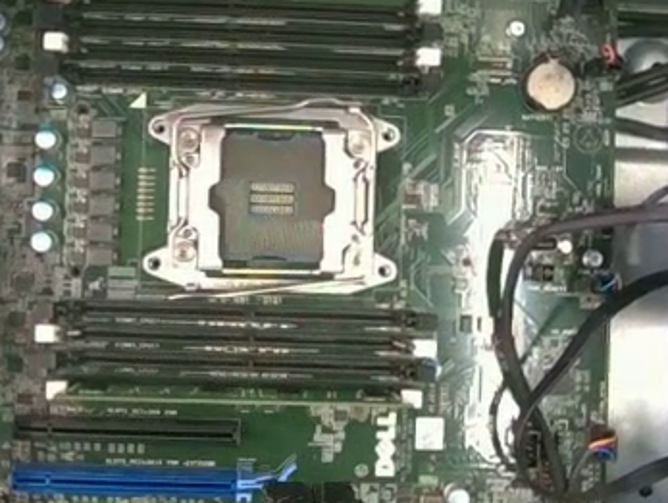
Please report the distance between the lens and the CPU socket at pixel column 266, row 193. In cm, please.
31.1

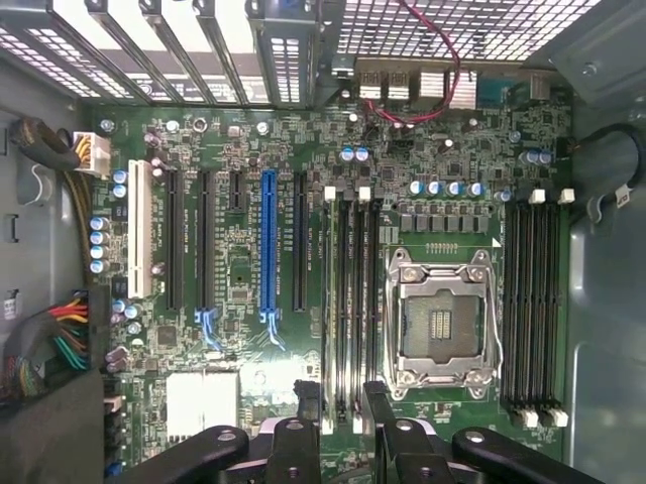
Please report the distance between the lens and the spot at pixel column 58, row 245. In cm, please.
23.5

